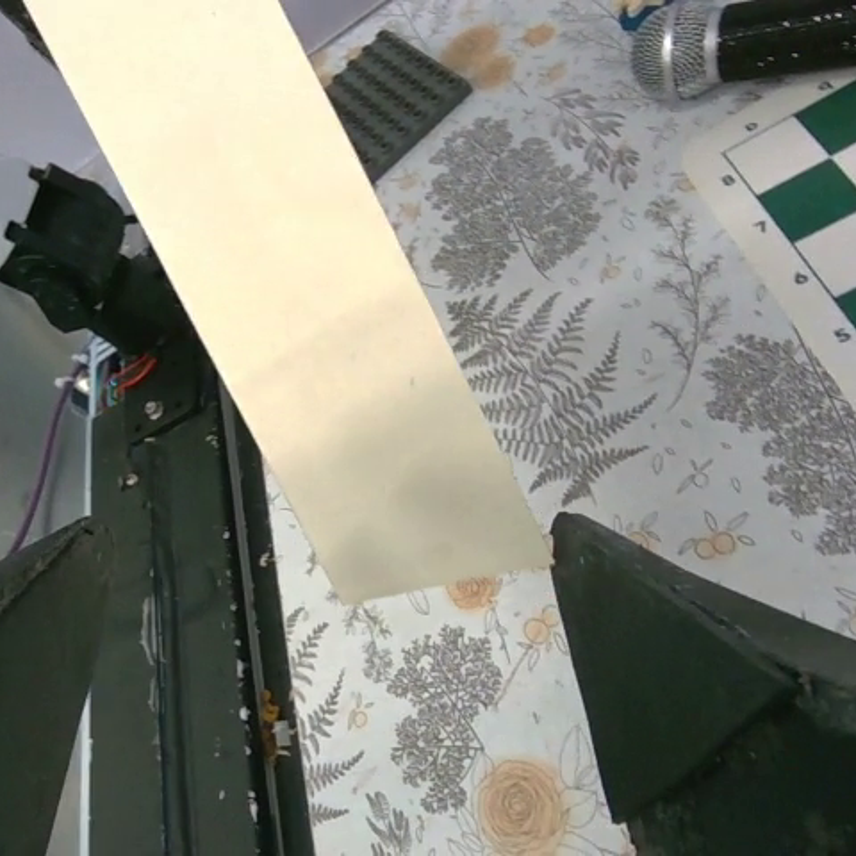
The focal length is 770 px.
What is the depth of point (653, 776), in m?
0.103
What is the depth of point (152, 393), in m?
0.587
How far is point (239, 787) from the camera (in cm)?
41.3
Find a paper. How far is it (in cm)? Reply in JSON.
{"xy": [188, 72], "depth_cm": 17.9}
